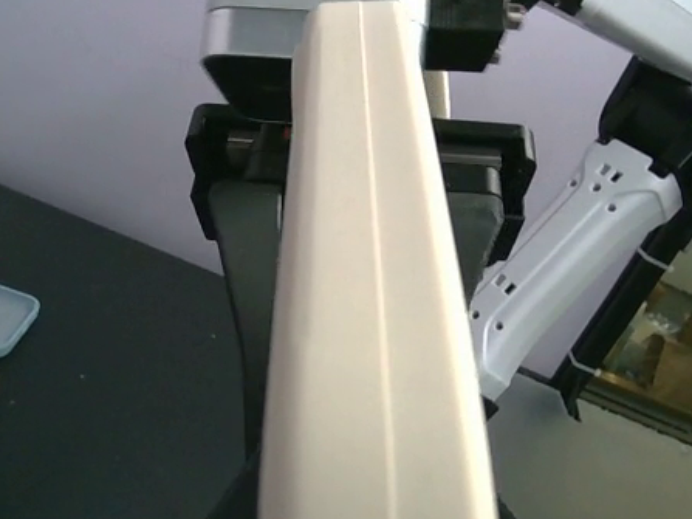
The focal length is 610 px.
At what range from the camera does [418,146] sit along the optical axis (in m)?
0.081

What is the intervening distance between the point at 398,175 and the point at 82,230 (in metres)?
0.665

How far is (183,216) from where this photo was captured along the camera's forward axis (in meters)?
0.721

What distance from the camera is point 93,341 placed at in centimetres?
53.1

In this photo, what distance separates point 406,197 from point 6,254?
606 millimetres

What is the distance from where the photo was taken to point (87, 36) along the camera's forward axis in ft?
2.113

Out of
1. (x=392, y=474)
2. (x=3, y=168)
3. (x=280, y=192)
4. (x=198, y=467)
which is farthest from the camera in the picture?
(x=3, y=168)

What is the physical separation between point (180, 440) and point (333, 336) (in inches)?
17.89

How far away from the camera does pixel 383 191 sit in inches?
3.00

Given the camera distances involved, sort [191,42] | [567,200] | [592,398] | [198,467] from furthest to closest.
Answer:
[592,398] > [191,42] > [198,467] > [567,200]

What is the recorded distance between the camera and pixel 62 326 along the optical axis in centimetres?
53.2

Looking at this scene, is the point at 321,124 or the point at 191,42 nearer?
the point at 321,124

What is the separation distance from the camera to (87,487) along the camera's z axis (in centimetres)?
41.3

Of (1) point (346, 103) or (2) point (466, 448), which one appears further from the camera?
(1) point (346, 103)

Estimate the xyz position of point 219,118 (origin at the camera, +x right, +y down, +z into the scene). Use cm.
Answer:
(-3.7, -4.1, 17.7)

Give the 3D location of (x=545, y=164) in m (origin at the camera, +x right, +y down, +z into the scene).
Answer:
(0.231, -0.109, 0.692)

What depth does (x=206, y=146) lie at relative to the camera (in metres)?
0.177

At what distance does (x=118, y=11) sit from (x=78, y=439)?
438mm

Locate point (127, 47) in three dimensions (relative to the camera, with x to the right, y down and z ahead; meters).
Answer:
(-0.236, -0.230, 0.647)

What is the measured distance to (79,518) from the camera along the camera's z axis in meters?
0.392

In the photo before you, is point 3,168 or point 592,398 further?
point 592,398

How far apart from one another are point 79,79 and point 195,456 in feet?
1.426

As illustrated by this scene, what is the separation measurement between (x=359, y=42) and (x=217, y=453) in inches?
17.36
